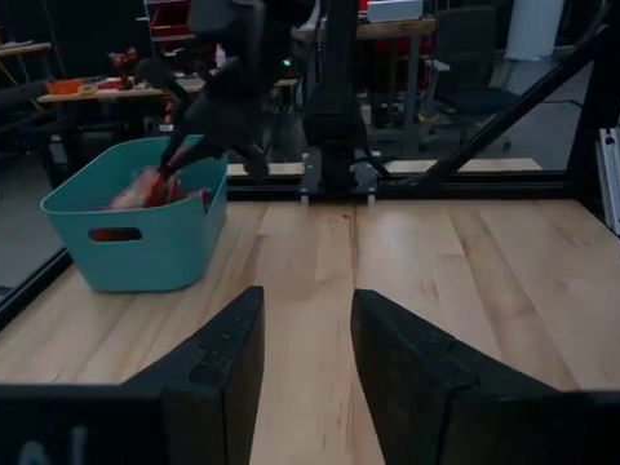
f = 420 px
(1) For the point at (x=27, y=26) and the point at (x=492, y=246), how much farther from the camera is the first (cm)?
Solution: About 310.7 centimeters further away.
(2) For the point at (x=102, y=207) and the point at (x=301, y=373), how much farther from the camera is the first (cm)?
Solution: About 17.6 centimeters further away.
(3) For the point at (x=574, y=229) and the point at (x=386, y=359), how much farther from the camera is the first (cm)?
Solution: About 51.4 centimeters further away.
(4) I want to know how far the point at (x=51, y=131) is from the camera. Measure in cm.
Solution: Estimated at 258.7 centimeters.
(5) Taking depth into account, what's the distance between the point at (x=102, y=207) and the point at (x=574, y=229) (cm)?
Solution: Somewhere around 64.4 centimeters.
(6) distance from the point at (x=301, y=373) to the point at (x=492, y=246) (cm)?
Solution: ~32.8 centimeters
